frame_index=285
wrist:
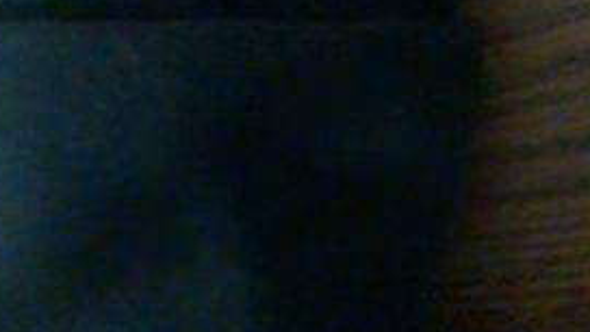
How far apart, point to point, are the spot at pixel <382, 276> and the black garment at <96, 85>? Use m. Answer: Around 0.041m
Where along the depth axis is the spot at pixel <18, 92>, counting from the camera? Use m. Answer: Around 0.081m
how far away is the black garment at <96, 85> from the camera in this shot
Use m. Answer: Around 0.079m
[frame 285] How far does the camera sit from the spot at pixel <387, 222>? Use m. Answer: Around 0.089m
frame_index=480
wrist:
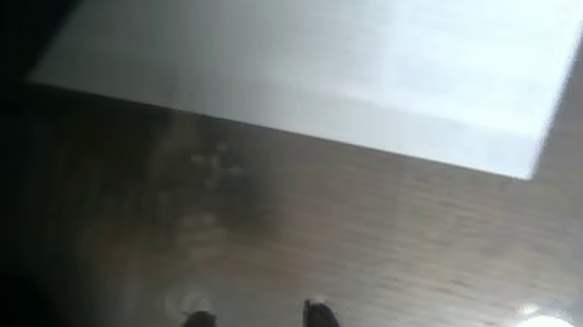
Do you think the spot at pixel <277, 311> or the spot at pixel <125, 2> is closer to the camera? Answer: The spot at pixel <125, 2>
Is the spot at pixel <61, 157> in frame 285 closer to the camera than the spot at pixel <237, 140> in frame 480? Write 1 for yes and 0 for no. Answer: 1
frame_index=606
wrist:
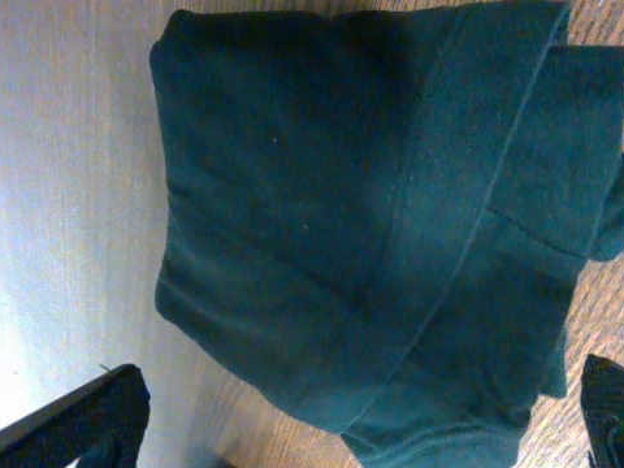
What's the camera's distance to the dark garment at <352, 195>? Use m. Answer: Around 0.139m
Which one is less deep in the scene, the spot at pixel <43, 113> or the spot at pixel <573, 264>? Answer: The spot at pixel <573, 264>
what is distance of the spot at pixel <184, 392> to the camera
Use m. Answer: Around 0.279m
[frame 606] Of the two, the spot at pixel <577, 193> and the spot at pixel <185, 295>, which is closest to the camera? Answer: The spot at pixel <577, 193>
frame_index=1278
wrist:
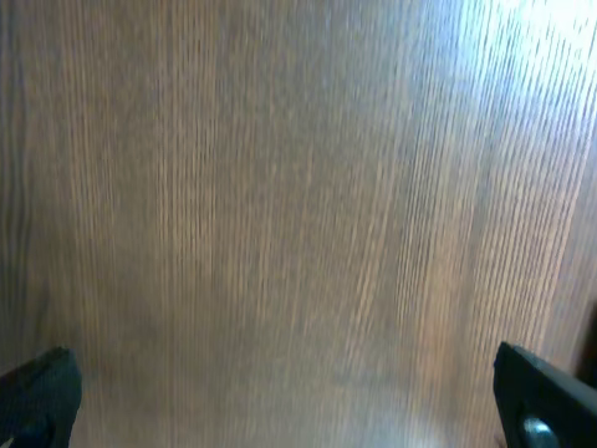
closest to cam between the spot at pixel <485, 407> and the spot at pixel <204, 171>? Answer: The spot at pixel <204, 171>
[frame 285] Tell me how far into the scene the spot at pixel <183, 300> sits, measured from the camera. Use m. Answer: Around 0.080m
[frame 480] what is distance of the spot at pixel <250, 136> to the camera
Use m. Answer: Around 0.108m
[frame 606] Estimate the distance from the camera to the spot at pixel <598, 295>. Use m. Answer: Around 0.121m
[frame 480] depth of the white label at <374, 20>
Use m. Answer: Around 0.103m
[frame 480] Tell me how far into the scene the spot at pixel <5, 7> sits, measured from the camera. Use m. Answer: Around 0.097m
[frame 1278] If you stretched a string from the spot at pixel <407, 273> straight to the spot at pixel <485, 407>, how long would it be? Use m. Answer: Around 0.101m
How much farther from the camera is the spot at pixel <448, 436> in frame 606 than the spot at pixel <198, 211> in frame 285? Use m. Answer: 0.077m
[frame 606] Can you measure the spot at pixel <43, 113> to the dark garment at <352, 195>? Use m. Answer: Around 0.260m
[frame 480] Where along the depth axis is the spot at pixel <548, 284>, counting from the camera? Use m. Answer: Around 0.121m
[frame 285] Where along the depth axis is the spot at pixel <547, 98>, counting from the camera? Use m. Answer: Around 0.095m
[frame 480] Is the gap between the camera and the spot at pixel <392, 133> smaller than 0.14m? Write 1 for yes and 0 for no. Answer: 1
